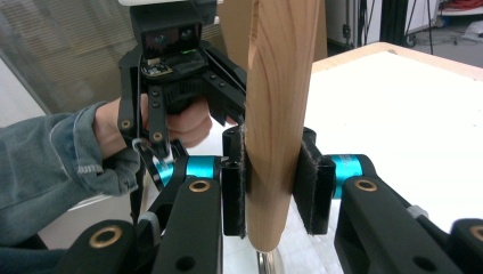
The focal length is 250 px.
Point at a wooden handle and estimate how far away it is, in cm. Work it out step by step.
Position in the image: (278, 109)
Endpoints: (245, 120), (303, 126)
Size in pixels = sqrt((303 - 245)^2 + (126 - 120)^2) = 58 px
Physical size: about 2.0 cm
Depth = focal length * physical size / size in pixels = 250 * 2.0 / 58 = 8.6 cm
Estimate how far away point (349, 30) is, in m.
1.92
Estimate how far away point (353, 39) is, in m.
1.93
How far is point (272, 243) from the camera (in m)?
0.13
